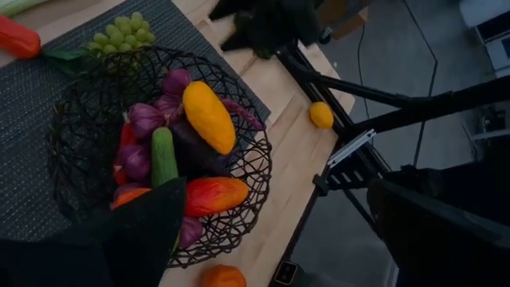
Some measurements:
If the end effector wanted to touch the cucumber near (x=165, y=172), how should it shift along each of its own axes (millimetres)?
Left by 132 millimetres, down by 94 millimetres and forward by 212 millimetres.

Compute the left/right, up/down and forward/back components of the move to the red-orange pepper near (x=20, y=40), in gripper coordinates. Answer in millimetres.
Left by 320 millimetres, up by 71 millimetres and forward by 263 millimetres.

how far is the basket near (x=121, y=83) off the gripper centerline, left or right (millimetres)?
Left by 216 millimetres.

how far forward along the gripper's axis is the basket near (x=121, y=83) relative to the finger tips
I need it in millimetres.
299 millimetres.

